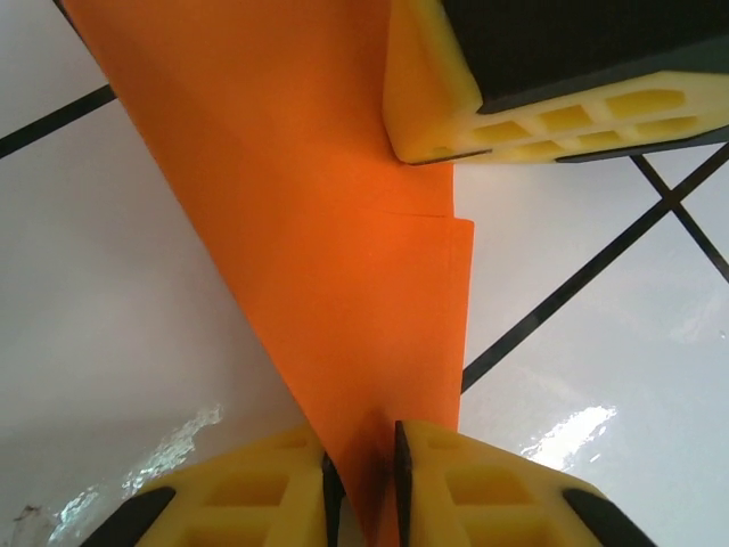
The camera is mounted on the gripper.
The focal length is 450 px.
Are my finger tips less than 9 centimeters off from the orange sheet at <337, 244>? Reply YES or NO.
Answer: YES
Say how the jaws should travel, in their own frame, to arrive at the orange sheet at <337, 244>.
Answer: left by 0.7 centimeters / up by 3.4 centimeters / forward by 2.5 centimeters
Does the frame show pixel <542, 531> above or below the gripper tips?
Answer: below
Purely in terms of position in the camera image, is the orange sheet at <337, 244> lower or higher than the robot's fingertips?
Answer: higher
